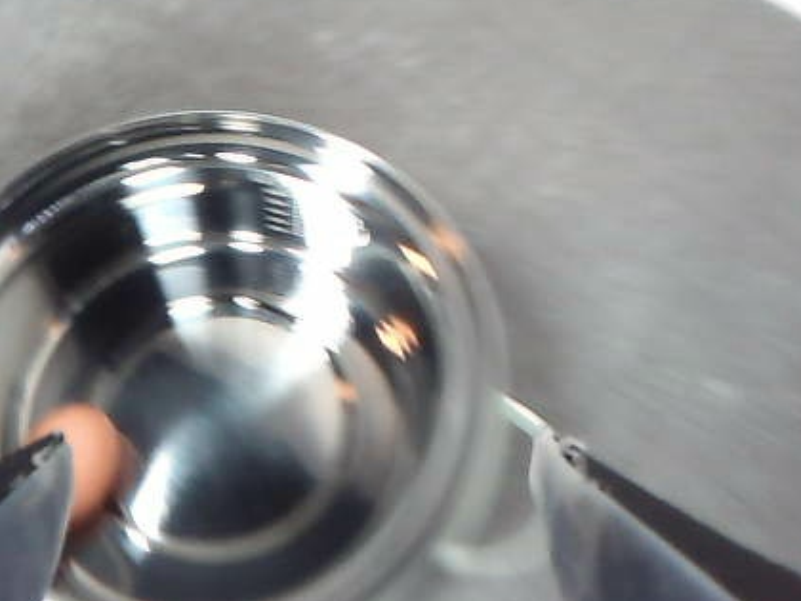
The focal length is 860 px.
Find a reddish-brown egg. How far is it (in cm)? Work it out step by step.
Location: (90, 466)
Opposite edges: (64, 407), (108, 504)
Size in the image = √((108 − 64)² + (504 − 407)²) = 107 px
True size ≈ 5.0 cm
Depth = focal length × true size ÷ size in the image = 860 × 5.0 ÷ 107 = 40.2 cm
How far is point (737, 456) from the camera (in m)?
0.46
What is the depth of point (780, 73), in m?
0.56
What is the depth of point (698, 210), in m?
0.52
